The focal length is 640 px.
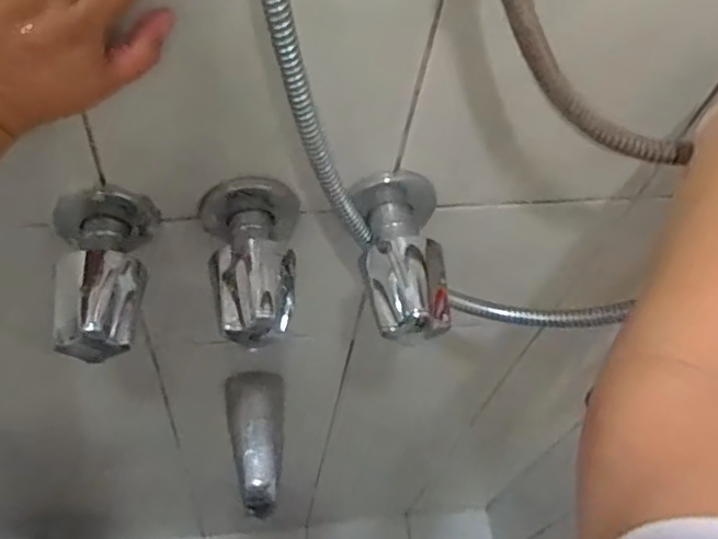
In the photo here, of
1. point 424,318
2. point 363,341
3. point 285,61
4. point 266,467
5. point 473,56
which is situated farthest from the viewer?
point 363,341

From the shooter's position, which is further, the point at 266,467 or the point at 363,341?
the point at 363,341

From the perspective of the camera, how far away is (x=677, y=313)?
0.904ft

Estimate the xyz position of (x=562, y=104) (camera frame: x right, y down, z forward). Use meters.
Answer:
(0.111, -0.092, 0.356)

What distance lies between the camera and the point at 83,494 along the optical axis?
3.074 ft

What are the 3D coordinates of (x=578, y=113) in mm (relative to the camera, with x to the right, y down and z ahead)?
(121, -88, 361)

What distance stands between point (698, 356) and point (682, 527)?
68mm

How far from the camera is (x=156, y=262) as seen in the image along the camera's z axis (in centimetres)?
89.6

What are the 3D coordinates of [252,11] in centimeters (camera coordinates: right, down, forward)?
(-5.6, -13.6, 31.9)

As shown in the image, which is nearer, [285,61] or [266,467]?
[285,61]

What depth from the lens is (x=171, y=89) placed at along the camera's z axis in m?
0.36

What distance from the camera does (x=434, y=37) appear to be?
35.5 cm

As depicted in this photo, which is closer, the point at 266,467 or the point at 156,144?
the point at 156,144

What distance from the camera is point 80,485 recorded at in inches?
36.54

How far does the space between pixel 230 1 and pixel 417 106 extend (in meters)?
0.14

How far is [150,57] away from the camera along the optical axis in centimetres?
31.2

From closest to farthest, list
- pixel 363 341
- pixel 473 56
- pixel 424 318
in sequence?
pixel 473 56 → pixel 424 318 → pixel 363 341

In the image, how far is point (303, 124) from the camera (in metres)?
0.36

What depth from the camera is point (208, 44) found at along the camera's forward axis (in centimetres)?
33.3

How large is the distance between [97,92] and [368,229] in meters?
0.22

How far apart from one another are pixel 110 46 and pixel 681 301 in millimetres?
283

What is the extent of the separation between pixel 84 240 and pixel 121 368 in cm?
51.8

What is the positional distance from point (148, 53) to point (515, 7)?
18.4cm
